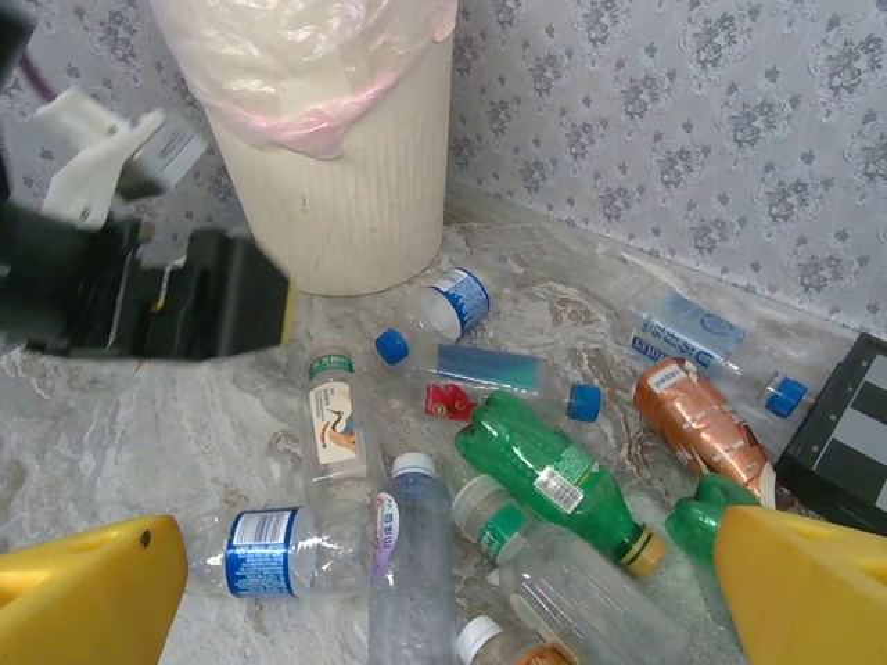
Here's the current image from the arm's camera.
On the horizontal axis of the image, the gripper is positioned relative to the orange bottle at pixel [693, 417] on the left.
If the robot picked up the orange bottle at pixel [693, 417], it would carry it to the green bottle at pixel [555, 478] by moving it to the left in the frame.
